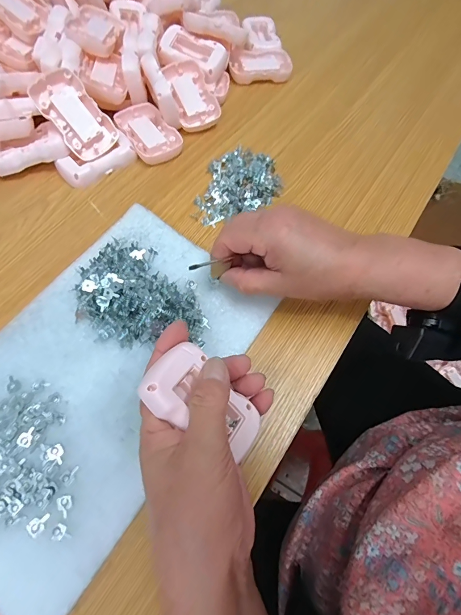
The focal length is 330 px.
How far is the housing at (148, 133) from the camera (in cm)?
40.6
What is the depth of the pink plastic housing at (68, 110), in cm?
36.6
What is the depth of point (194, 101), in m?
0.41
